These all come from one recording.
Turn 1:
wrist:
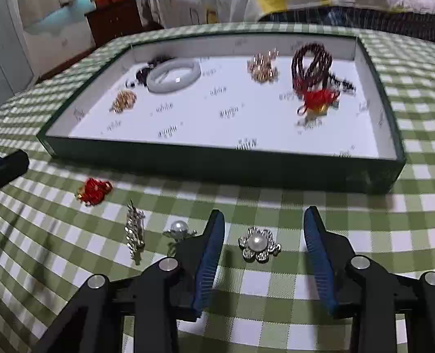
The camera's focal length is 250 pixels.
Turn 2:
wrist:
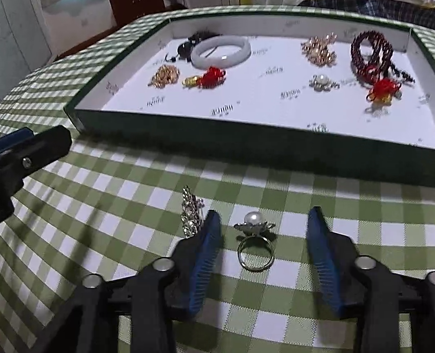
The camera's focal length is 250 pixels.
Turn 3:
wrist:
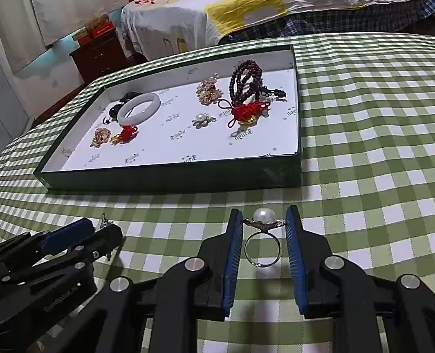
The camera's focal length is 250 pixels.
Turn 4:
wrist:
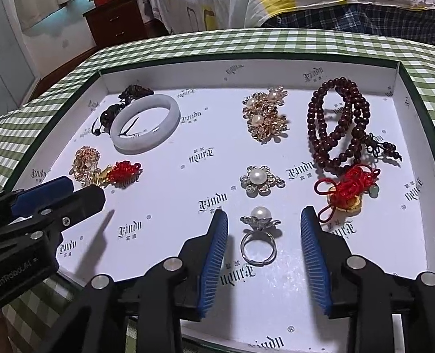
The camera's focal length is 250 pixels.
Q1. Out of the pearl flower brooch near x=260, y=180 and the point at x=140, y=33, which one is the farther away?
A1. The point at x=140, y=33.

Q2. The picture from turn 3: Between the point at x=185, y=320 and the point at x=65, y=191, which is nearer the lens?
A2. The point at x=185, y=320.

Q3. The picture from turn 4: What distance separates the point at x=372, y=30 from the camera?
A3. 43cm.

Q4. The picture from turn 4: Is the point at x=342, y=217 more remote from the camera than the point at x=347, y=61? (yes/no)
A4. No.

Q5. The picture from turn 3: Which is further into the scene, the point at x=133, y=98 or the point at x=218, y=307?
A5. The point at x=133, y=98.

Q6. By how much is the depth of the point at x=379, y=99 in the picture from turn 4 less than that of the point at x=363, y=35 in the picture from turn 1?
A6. 17cm.

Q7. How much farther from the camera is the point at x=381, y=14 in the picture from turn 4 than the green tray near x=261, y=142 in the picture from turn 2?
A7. 28cm.

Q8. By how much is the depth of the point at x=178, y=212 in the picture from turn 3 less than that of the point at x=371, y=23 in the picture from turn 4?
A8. 22cm.

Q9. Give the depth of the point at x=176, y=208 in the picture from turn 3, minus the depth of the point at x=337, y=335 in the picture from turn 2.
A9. 12cm.

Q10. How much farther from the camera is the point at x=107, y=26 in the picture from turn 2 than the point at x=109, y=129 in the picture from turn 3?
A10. 165cm.

